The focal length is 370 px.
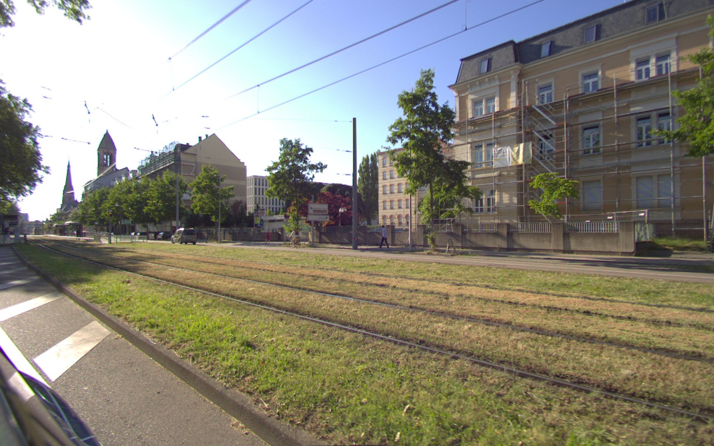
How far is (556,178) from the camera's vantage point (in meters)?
26.3

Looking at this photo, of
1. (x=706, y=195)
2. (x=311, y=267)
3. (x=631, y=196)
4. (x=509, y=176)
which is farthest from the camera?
(x=509, y=176)

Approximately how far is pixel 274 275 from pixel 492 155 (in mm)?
27296

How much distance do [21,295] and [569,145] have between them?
3408 centimetres

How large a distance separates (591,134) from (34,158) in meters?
68.4

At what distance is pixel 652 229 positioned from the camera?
24.7 m

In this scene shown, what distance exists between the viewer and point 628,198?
2713cm

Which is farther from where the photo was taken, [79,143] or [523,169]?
[523,169]

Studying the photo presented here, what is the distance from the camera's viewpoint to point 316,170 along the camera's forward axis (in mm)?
35726

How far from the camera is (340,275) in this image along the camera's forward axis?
413 inches

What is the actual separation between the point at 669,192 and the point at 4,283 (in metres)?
35.1

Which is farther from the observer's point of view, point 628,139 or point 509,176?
point 509,176

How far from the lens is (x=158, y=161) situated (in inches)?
3100

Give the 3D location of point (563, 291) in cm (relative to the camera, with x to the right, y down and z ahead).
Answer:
(452, 145, 792)

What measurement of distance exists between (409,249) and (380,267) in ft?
53.1

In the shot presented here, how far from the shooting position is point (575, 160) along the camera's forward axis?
97.6 ft

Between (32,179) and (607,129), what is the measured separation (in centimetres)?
7967

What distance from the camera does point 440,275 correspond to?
36.2 ft

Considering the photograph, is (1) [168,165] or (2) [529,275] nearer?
(2) [529,275]

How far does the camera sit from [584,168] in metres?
29.0

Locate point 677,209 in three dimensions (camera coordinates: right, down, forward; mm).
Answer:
(22025, -828, 25049)

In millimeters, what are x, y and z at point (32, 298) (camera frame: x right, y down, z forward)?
(-6765, 1580, 7883)

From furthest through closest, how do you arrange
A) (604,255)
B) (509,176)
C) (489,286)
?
(509,176), (604,255), (489,286)
